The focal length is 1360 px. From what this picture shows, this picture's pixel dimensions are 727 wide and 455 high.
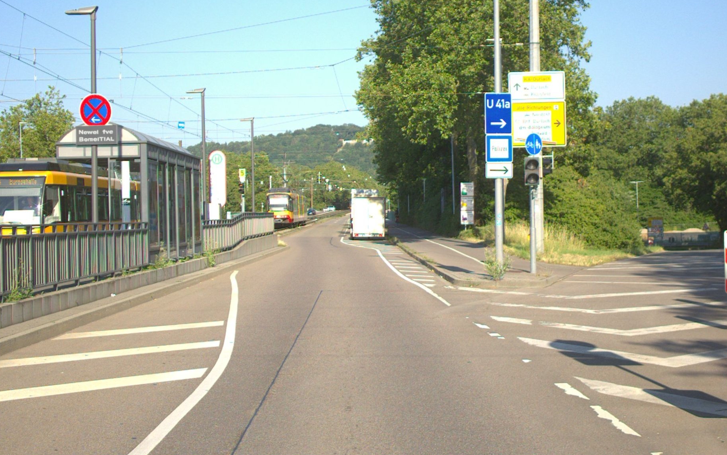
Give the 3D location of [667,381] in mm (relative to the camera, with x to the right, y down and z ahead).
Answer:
(3011, 1517, 13454)

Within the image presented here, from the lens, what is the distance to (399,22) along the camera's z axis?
74.9m

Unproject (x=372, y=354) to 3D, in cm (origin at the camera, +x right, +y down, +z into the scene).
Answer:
(11, 152, 1637)

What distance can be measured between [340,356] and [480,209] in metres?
58.4

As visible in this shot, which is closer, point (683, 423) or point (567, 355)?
point (683, 423)

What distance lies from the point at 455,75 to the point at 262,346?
4578 cm

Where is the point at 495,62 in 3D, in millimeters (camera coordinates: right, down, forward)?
(5906, -7271, 60498)

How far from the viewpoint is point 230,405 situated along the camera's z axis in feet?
38.9

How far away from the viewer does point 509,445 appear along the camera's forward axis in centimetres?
966

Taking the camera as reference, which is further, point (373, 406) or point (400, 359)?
point (400, 359)

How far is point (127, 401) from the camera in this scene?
11.9 metres

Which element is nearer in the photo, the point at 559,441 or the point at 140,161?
the point at 559,441

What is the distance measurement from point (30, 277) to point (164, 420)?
23.9 feet

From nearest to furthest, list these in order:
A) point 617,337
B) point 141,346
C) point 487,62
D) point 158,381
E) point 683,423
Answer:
point 683,423 → point 158,381 → point 141,346 → point 617,337 → point 487,62

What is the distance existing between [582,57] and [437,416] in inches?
2169

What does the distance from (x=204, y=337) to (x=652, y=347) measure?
6000mm

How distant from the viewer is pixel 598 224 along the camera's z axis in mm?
73585

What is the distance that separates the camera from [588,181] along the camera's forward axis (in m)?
78.9

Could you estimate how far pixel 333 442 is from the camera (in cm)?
991

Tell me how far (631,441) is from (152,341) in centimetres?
927

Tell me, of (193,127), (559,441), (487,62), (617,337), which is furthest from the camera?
(193,127)

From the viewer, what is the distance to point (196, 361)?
50.8 ft

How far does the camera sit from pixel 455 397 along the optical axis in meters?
12.3
